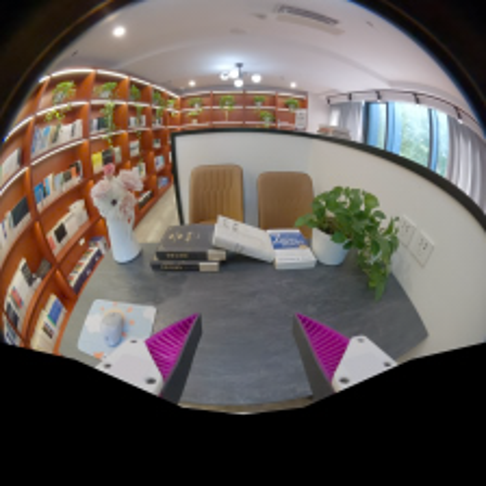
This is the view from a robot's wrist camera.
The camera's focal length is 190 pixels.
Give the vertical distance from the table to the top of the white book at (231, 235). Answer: about 10.9 centimetres
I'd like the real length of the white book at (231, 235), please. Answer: about 20.5 centimetres
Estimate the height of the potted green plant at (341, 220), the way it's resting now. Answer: about 27.4 centimetres
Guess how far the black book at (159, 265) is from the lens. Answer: about 59.4 centimetres
